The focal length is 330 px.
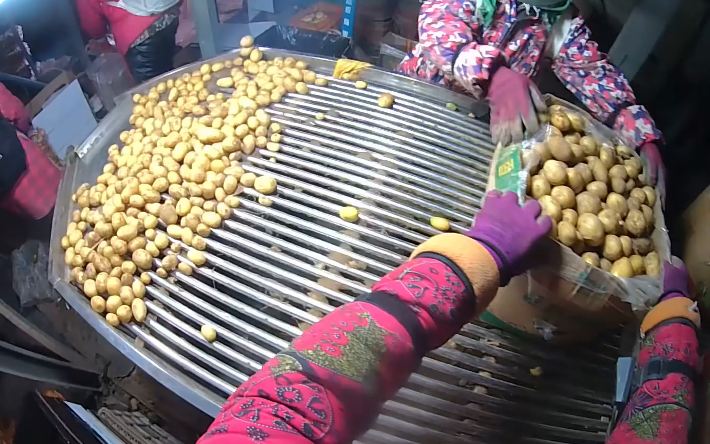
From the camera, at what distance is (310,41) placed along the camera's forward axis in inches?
52.77

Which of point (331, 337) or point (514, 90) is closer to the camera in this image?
point (331, 337)

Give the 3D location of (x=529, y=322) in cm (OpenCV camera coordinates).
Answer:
(29.5, 16.5, 47.1)

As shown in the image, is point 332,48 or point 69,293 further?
point 332,48

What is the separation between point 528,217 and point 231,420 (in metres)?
0.377

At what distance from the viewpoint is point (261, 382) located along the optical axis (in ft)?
0.722

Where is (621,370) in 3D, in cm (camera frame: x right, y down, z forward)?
(35.4, 18.8, 28.5)

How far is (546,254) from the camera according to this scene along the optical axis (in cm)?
38.4

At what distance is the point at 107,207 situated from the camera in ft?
2.067

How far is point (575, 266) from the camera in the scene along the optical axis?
0.371 metres

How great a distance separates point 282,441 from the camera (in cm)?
17.8

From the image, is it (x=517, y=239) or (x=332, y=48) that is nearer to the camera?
(x=517, y=239)

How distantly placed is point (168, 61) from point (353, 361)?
196.0cm

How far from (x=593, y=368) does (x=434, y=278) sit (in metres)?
0.569

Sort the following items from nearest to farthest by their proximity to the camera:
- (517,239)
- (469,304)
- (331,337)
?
(331,337)
(469,304)
(517,239)

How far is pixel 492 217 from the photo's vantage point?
375 millimetres

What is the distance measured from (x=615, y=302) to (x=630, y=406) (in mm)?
172

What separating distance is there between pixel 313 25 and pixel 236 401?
1.811 meters

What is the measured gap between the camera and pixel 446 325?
0.955 ft

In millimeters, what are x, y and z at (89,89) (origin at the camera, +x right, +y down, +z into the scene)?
(-1629, -853, 1366)

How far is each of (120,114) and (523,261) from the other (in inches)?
48.26

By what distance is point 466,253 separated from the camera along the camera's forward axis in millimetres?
316

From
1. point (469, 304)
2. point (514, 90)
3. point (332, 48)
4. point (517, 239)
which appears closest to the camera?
point (469, 304)
